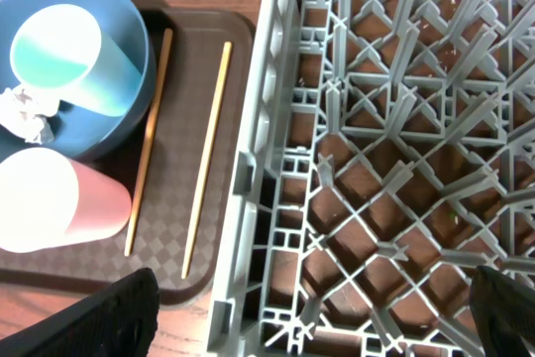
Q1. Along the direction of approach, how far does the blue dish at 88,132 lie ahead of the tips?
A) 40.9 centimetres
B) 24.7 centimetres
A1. B) 24.7 centimetres

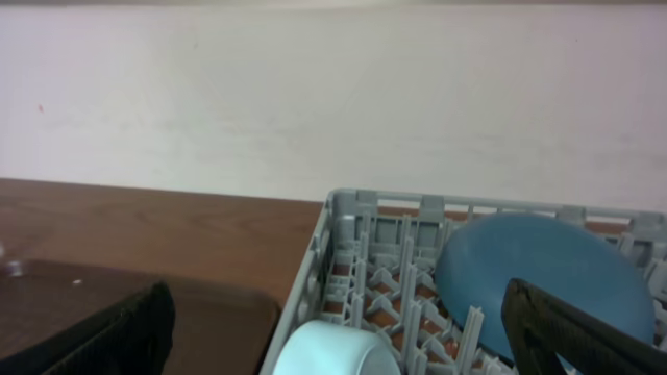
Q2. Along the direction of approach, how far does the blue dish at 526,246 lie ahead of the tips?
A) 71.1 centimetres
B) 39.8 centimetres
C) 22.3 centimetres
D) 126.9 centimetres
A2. C) 22.3 centimetres

